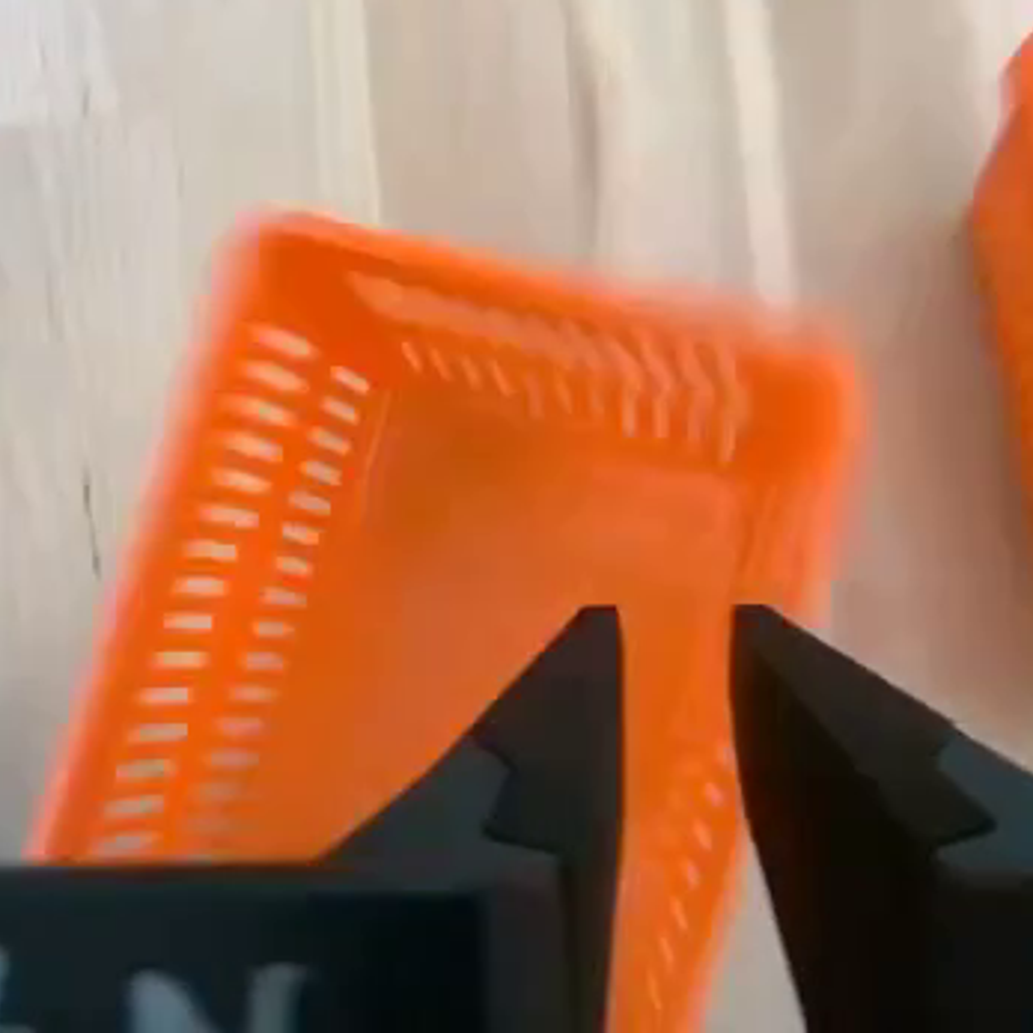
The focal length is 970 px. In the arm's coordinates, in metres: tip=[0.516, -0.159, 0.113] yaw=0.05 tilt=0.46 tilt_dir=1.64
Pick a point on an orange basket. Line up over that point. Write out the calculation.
Orange basket: pixel (445, 528)
Spot straight below the gripper: (636, 629)
Offset right in the picture ≈ -0.045 m
Offset up in the picture ≈ 0.023 m
Picture right, in the arm's axes = (cos(yaw), sin(yaw)) = (cos(0.05), sin(0.05)) = (0.999, 0.050)
Picture up, in the arm's axes = (-sin(yaw), cos(yaw)) = (-0.050, 0.999)
Move = offset right × picture right + offset up × picture up = -0.045 × (0.999, 0.050) + 0.023 × (-0.050, 0.999) = (-0.046, 0.021) m
New position = tip + move = (0.516, -0.159) + (-0.046, 0.021) = (0.470, -0.138) m
Distance to move = √((-0.046)² + 0.021²) = 0.051 m
Lined up to begin with (within 0.02 m)? 0.051 ≥ 0.02, so no
